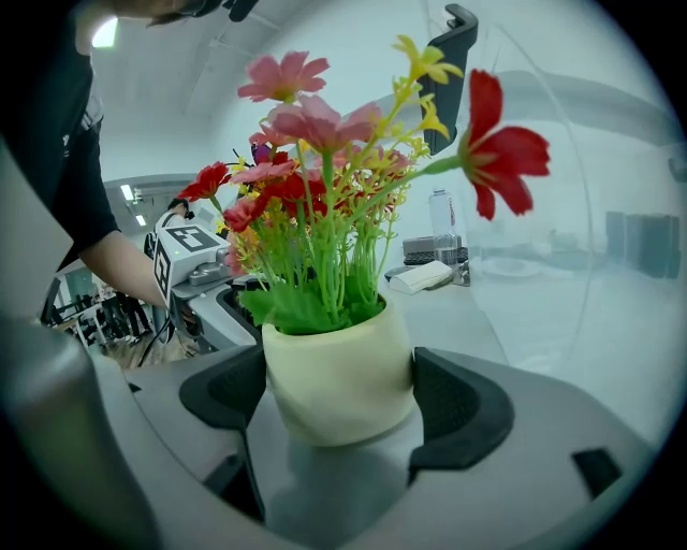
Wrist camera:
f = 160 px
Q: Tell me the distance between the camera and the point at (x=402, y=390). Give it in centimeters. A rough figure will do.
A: 7cm
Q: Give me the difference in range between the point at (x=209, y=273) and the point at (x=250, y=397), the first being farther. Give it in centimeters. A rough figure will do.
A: 8cm
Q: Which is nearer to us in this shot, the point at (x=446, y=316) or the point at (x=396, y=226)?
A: the point at (x=446, y=316)
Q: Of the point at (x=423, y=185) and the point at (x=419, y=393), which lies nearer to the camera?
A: the point at (x=419, y=393)
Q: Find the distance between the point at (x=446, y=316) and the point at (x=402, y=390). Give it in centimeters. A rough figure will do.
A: 21cm
